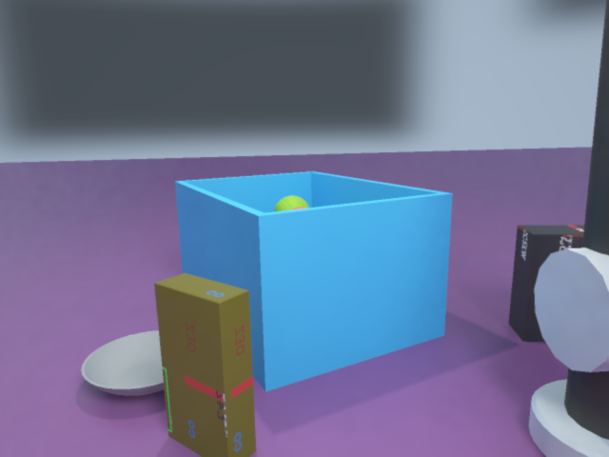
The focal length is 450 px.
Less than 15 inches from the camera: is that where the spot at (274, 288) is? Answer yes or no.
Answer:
No
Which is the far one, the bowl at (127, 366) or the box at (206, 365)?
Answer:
bowl
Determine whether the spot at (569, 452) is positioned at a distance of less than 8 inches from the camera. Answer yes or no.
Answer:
No
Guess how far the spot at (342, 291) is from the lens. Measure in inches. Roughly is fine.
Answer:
23
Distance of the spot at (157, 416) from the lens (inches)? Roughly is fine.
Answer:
20
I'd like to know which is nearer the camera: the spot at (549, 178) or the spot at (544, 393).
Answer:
spot at (544, 393)
